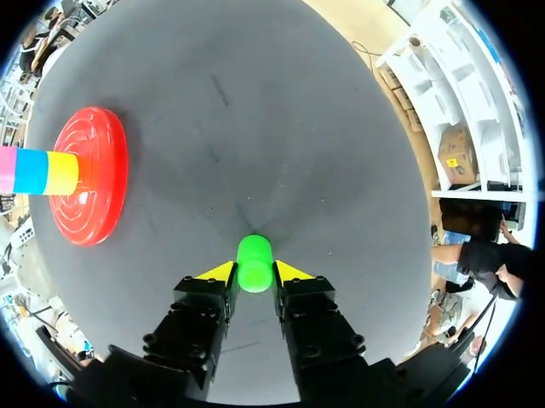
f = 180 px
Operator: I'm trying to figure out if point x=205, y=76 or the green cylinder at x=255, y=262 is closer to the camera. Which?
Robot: green cylinder at x=255, y=262
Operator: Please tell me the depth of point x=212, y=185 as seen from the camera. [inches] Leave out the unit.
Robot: 5.9
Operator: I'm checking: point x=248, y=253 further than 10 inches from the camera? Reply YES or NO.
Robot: NO.
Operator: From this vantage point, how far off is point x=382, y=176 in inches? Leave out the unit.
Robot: 6.2
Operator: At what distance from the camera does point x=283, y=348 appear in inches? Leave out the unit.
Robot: 6.4
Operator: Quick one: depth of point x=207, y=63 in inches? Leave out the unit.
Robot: 5.6
